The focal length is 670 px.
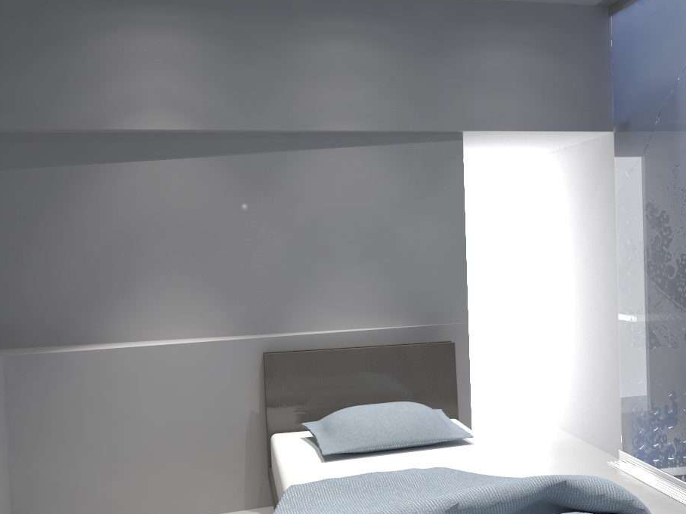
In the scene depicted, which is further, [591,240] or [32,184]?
[591,240]

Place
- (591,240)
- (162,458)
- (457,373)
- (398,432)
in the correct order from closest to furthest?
(398,432), (162,458), (457,373), (591,240)

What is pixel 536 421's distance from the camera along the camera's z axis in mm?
5027

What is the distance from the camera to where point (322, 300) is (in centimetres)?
372

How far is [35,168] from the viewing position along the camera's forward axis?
11.4 ft

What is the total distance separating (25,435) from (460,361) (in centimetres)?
230

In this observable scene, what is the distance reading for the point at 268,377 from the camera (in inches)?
136

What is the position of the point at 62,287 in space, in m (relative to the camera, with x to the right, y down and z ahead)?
(-1.45, 0.16, 3.48)

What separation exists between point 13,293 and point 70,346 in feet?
1.30

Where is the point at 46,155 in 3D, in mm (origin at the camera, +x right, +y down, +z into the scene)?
(-1521, -519, 3472)

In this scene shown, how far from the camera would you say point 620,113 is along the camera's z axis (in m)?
3.91

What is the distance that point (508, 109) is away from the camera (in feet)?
12.7

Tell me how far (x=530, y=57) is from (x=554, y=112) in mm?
347

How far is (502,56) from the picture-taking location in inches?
152

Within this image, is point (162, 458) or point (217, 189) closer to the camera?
point (162, 458)

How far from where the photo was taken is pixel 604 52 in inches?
158

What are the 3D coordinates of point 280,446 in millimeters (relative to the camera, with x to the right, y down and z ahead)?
(-295, 898, 3161)

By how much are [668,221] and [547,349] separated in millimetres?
1705

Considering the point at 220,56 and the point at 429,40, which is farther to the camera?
the point at 429,40

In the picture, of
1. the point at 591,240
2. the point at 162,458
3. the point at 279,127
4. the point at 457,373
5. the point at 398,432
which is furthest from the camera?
the point at 591,240

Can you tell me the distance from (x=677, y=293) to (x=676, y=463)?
0.91 meters

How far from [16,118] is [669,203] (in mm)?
3353

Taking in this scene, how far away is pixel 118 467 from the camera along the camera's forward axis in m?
3.32
